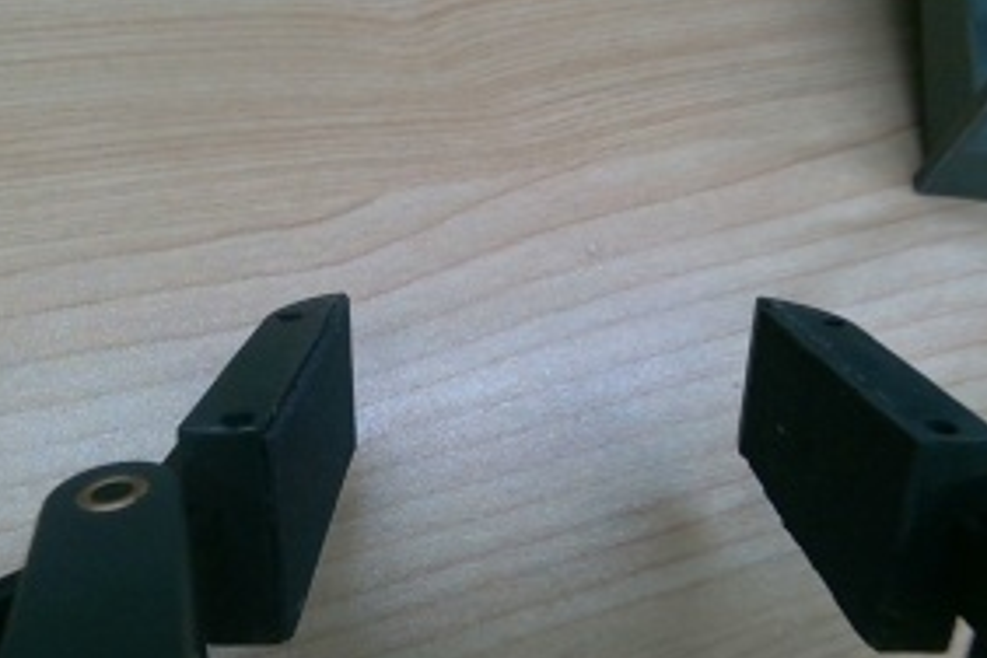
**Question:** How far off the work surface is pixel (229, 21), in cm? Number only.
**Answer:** 0.0

